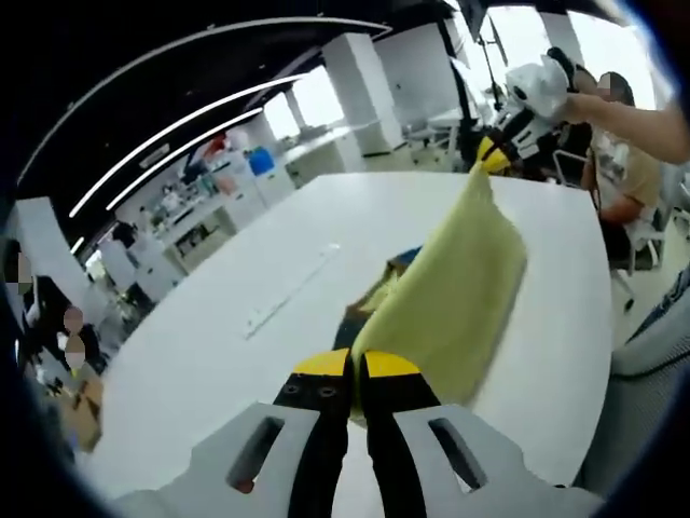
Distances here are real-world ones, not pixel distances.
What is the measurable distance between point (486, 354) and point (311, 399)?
0.244 m

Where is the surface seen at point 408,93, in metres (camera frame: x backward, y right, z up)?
(-3.746, 1.093, 3.285)

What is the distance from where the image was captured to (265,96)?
503.0 cm

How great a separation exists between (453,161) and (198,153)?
6197mm

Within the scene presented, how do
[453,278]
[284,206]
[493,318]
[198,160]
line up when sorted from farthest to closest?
1. [198,160]
2. [284,206]
3. [493,318]
4. [453,278]

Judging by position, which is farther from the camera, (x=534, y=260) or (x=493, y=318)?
(x=534, y=260)

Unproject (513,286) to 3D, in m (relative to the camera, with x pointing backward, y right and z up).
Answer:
(-0.284, 0.241, -0.049)

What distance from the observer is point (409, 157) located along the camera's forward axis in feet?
10.751

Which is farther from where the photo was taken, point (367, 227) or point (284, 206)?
point (284, 206)

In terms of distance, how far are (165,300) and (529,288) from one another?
1141 millimetres

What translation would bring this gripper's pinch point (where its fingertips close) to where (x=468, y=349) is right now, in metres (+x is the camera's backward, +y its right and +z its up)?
(-0.062, 0.112, -0.040)

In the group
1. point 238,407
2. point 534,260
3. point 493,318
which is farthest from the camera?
point 534,260

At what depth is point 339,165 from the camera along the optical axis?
9.577 ft

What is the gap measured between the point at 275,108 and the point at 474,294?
6.972 metres

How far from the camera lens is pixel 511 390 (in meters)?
0.183

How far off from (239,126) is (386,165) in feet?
15.978

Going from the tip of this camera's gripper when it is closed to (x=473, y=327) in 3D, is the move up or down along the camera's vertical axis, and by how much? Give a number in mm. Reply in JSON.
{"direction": "down", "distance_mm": 21}

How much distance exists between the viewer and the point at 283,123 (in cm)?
543.9

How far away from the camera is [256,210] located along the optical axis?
219.1cm

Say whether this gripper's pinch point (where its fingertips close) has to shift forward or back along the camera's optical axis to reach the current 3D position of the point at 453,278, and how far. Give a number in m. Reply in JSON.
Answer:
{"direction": "forward", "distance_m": 0.049}

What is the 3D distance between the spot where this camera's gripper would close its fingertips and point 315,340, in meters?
0.250

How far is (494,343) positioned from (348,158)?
304.4 cm

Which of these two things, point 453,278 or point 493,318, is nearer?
point 453,278

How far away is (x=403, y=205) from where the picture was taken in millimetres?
599

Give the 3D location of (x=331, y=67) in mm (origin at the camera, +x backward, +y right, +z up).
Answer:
(-3314, -446, 3602)

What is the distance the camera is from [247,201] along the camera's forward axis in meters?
2.108

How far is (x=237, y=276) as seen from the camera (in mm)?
607
